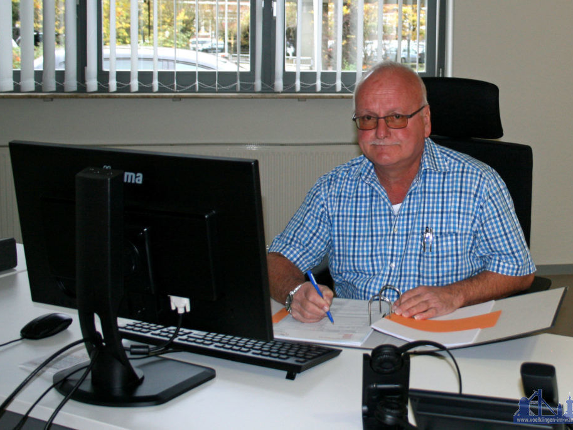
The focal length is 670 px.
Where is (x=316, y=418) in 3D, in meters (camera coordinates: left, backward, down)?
(-0.05, -1.04, 0.32)

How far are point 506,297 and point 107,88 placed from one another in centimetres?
272

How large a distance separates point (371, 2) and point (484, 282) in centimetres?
248

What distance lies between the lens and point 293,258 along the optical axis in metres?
1.93

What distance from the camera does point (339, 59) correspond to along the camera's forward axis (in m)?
3.75

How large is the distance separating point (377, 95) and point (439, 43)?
235 centimetres

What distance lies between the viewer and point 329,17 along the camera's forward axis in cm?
376

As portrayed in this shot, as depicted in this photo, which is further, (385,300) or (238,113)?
(238,113)

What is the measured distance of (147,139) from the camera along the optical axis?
12.6 feet

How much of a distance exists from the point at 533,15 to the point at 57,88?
2.75m

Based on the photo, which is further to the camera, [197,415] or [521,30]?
[521,30]

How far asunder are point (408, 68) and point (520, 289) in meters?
0.67

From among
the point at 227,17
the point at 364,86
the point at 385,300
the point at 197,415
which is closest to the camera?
the point at 197,415

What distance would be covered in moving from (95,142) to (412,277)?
2501 mm

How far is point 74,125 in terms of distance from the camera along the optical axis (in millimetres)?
3789

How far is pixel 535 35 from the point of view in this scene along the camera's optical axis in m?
3.88

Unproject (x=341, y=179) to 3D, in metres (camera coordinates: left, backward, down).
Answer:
(-0.16, -1.97, -0.10)

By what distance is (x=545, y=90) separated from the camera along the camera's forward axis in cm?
393

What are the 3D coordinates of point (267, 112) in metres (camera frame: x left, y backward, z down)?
(0.11, -3.87, -0.59)

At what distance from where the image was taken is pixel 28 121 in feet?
12.4

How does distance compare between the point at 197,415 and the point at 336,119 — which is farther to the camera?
the point at 336,119

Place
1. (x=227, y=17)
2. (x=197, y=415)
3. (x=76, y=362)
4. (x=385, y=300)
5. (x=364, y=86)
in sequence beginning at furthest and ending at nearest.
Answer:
1. (x=227, y=17)
2. (x=364, y=86)
3. (x=385, y=300)
4. (x=76, y=362)
5. (x=197, y=415)

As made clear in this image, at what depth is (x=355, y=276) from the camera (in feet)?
6.28
